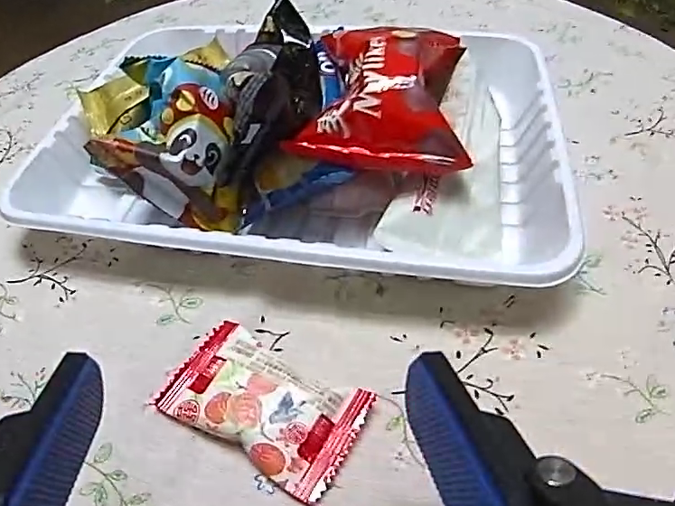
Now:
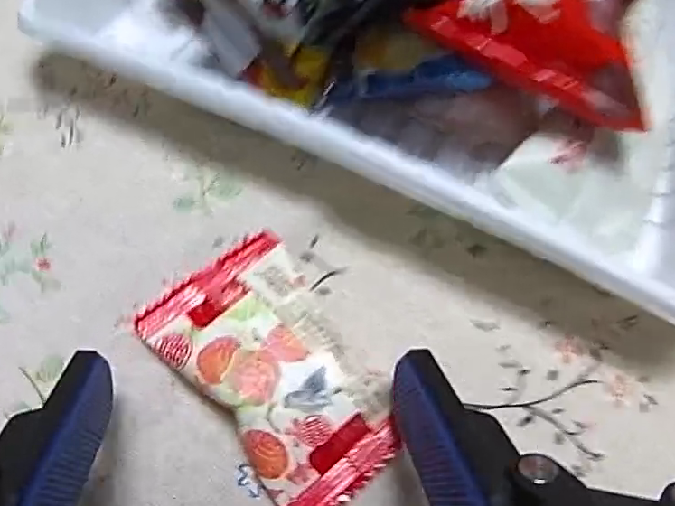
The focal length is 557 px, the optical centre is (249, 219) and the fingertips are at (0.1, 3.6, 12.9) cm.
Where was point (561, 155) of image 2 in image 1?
[418, 205]
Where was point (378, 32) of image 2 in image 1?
[266, 163]
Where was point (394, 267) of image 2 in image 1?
[324, 319]
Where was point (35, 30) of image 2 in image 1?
[16, 220]
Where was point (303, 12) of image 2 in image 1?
[211, 162]
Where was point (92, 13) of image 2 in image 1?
[55, 197]
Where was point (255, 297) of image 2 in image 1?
[231, 363]
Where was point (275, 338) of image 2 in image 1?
[252, 383]
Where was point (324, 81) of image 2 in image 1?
[239, 208]
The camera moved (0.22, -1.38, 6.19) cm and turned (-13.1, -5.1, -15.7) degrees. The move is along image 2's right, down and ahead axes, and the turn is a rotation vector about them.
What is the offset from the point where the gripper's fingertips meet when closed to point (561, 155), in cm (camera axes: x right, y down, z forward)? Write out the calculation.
Same point in image 1: (418, 205)
Lens distortion: too large to triangulate
Estimated depth: about 13.7 cm
Right of the camera: about 8.7 cm
Down from the camera: about -1.8 cm
Offset = (right, down, depth) - fingertips = (8.7, -1.8, 13.7) - (0.1, 3.6, 12.9) = (8.6, -5.4, 0.8) cm
Between the fingers? no
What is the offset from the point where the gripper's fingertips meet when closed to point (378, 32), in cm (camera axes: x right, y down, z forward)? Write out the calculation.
Same point in image 1: (266, 163)
Lens distortion: too large to triangulate
Estimated depth: about 15.2 cm
Right of the camera: about 3.7 cm
Down from the camera: about -5.4 cm
Offset = (right, down, depth) - fingertips = (3.7, -5.4, 15.2) - (0.1, 3.6, 12.9) = (3.6, -9.0, 2.3) cm
Between the fingers? no
